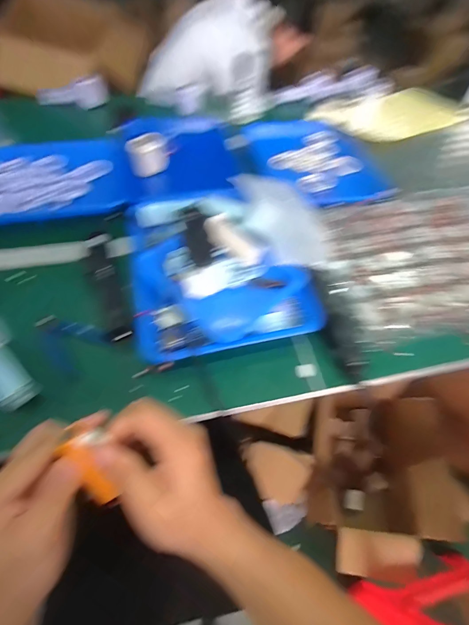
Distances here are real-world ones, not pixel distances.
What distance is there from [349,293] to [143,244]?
34.6cm

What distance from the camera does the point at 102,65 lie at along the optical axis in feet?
4.265

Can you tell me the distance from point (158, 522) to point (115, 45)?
177.3 cm

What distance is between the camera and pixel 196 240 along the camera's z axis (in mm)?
502

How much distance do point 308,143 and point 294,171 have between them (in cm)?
14.6

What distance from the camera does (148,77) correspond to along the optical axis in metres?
1.073

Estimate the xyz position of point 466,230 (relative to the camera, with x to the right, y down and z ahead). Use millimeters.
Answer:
(418, -148, 545)

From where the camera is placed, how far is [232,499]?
29.2 cm

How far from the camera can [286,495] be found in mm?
714

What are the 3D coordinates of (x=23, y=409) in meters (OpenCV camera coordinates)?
(-0.256, 0.118, 0.366)

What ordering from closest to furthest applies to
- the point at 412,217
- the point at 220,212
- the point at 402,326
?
the point at 402,326
the point at 220,212
the point at 412,217

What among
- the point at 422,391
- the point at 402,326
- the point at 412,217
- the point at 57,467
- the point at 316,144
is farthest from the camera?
the point at 422,391

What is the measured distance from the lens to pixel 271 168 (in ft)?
2.275

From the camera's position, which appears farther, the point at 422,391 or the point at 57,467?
the point at 422,391

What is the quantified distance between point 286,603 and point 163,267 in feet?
1.425

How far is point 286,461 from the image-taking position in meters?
0.716

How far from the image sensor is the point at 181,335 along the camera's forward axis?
1.399 feet

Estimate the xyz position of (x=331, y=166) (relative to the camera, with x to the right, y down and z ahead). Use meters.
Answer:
(0.224, -0.340, 0.700)

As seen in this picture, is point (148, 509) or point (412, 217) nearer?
point (148, 509)

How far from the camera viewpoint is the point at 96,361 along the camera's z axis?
0.410m

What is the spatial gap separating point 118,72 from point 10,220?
49.49 inches

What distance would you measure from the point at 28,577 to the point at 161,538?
94mm
